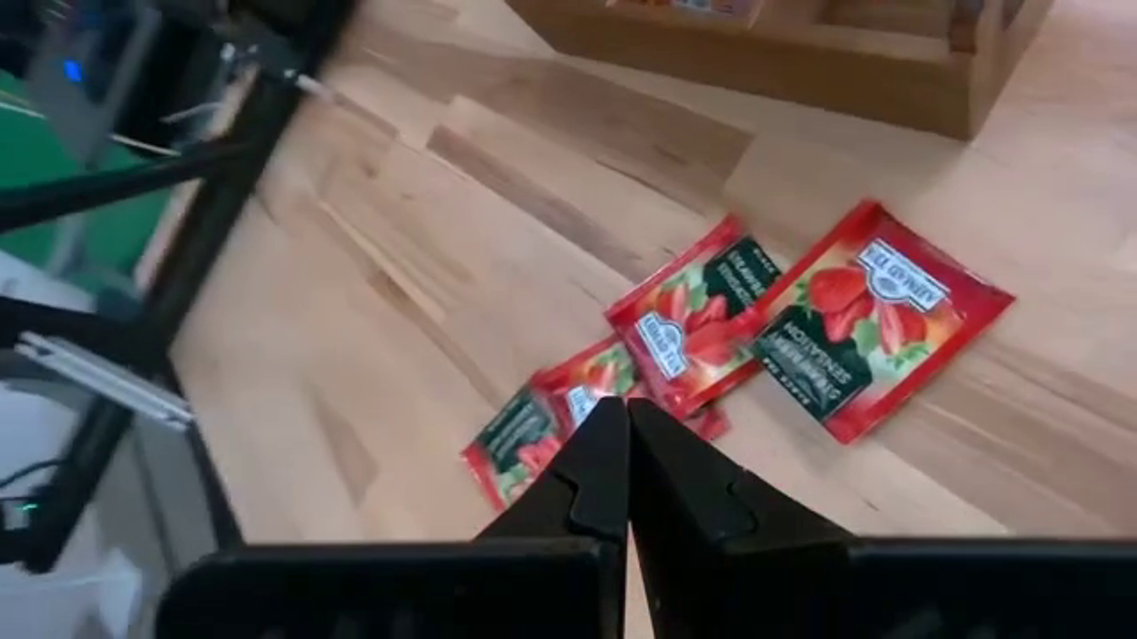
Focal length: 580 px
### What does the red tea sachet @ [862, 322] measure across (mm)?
roughly 74 mm

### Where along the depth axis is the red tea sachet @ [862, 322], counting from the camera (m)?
roughly 0.215 m

